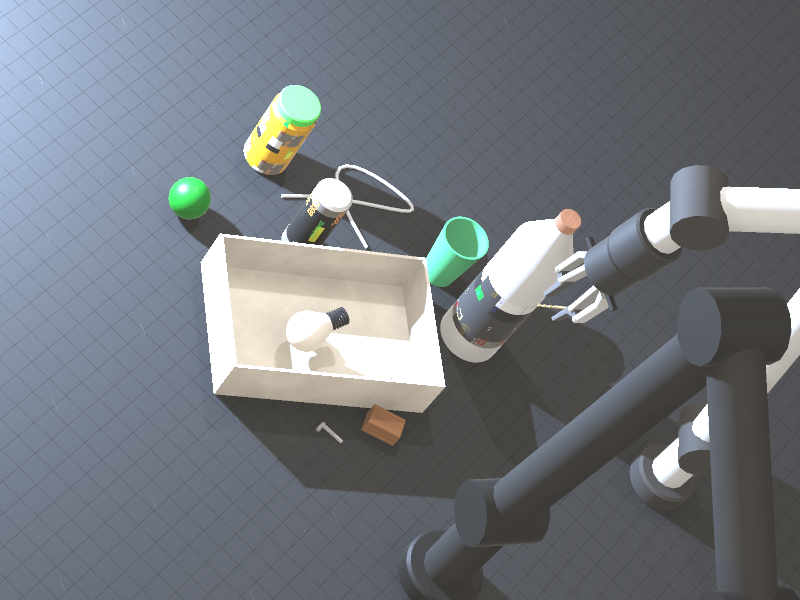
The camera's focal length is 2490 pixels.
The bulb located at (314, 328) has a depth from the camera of three hundred twenty-seven centimetres.
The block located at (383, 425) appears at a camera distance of three hundred twenty-nine centimetres.
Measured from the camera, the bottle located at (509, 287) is three hundred twenty-nine centimetres away.
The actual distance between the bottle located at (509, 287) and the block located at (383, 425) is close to twenty-five centimetres.
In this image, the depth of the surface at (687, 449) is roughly three hundred thirty-three centimetres.
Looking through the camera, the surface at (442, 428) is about three hundred thirty-six centimetres away.
